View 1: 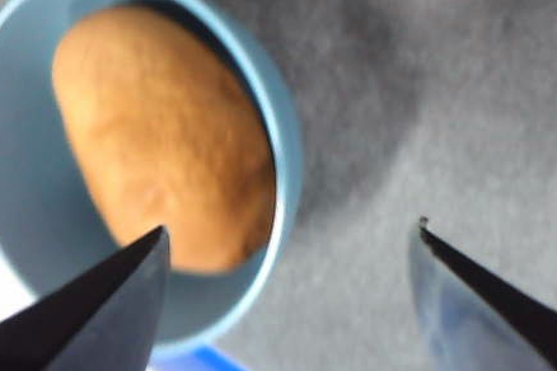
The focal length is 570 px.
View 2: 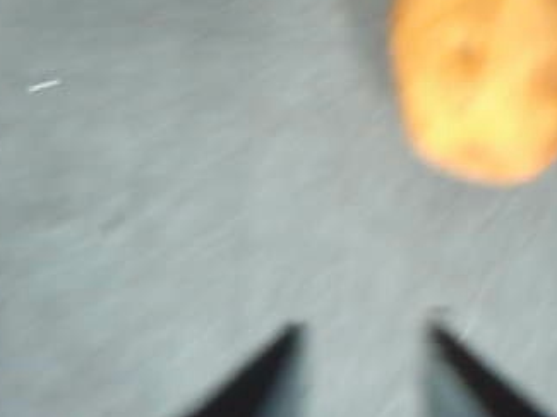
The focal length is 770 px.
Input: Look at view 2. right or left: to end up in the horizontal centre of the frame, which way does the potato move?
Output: left
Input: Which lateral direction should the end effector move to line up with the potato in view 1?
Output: left
